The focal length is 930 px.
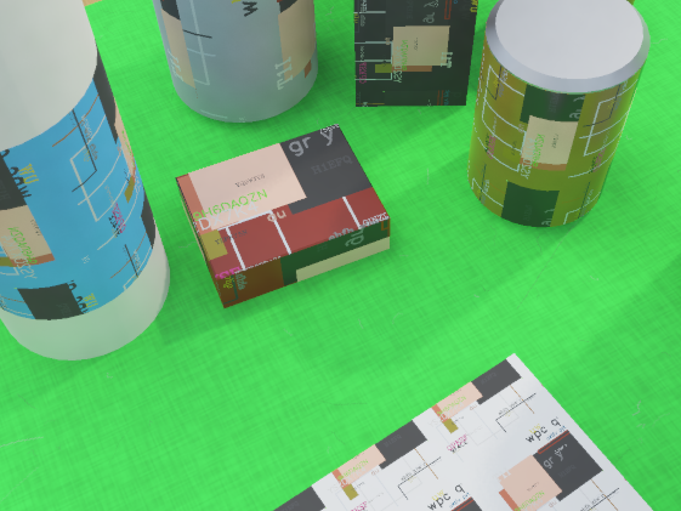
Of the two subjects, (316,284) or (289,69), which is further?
(289,69)

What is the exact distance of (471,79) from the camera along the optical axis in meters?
0.557

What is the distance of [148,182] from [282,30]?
0.370 ft

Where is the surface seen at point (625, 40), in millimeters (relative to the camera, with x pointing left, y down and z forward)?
(-127, -96, 416)

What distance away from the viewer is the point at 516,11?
16.88 inches

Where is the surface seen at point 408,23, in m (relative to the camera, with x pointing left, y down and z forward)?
(-0.036, -0.123, 0.492)

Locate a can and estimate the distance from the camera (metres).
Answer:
[552,98], 0.410 metres

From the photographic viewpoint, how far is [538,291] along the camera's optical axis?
1.552 ft

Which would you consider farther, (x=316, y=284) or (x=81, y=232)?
(x=316, y=284)

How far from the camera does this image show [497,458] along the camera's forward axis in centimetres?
40.7

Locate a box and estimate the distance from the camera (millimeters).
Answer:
(283,214), 469 millimeters

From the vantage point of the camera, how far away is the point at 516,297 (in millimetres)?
472

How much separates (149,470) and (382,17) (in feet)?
0.842

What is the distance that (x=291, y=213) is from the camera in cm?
47.0

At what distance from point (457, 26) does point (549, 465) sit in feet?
0.762

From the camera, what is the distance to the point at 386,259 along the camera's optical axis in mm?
487

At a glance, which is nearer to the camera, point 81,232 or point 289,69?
point 81,232

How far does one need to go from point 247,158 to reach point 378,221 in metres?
0.080

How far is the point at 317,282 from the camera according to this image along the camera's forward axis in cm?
48.0
